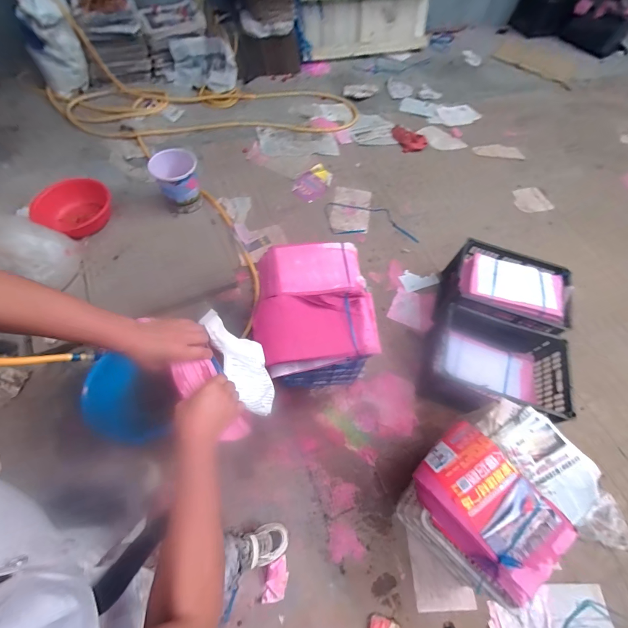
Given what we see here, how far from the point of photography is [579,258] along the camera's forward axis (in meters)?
1.723

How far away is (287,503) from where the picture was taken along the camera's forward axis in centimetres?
109.6

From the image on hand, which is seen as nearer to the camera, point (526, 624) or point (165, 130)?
point (526, 624)

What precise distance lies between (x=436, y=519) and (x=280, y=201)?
1.692 meters

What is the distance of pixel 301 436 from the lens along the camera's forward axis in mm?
1231

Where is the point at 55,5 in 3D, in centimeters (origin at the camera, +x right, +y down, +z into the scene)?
(-139.5, -166.7, 164.2)

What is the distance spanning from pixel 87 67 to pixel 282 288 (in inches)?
84.40

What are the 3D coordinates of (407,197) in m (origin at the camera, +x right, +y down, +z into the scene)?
(0.570, -0.709, 1.854)

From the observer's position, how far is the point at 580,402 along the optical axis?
1336mm

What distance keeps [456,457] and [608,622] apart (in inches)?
31.19

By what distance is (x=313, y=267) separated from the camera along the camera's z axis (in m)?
1.174

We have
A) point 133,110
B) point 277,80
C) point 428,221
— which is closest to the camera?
point 428,221

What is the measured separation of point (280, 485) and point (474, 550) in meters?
0.635

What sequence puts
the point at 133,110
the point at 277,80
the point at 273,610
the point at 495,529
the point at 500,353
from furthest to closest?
1. the point at 277,80
2. the point at 133,110
3. the point at 500,353
4. the point at 273,610
5. the point at 495,529

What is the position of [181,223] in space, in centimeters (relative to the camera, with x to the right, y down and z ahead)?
(-71.7, -48.9, 164.8)

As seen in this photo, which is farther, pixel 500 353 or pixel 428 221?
pixel 428 221

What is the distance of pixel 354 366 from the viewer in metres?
1.149

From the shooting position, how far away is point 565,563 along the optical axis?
3.557 feet

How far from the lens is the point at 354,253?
48.88 inches

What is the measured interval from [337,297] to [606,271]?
1681mm

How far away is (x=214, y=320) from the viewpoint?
0.669m

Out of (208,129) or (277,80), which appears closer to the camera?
(208,129)

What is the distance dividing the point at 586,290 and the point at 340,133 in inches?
70.12
